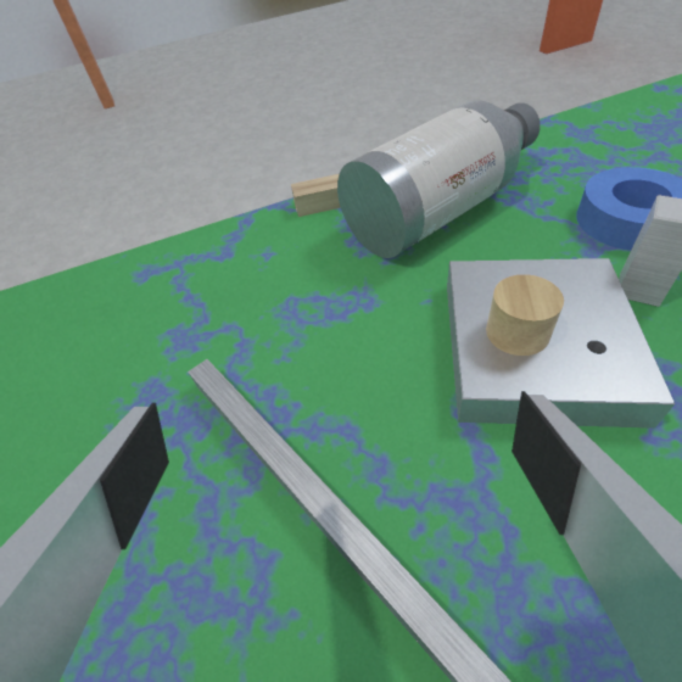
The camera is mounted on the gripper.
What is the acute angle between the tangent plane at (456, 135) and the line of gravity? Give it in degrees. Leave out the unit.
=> 67
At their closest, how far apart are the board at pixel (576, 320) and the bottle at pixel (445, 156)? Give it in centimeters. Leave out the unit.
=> 2.6
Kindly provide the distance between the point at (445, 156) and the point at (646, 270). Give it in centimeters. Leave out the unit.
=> 12.0
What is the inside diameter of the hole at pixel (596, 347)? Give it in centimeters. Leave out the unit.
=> 0.8
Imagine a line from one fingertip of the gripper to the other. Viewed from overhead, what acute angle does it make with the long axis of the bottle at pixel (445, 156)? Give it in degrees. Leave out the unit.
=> 38
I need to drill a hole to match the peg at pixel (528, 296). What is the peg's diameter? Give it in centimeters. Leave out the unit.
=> 2.8
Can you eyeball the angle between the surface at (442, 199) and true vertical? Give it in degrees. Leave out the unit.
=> 12
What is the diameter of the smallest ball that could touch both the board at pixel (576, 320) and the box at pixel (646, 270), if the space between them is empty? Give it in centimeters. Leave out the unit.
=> 0.6
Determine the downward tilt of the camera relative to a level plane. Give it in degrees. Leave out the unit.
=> 49
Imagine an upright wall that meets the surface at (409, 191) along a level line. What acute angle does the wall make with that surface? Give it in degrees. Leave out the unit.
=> 38
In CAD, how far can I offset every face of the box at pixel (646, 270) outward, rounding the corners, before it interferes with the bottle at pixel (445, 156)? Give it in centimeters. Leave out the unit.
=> 8.6
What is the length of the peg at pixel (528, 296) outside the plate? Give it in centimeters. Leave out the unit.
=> 2.3
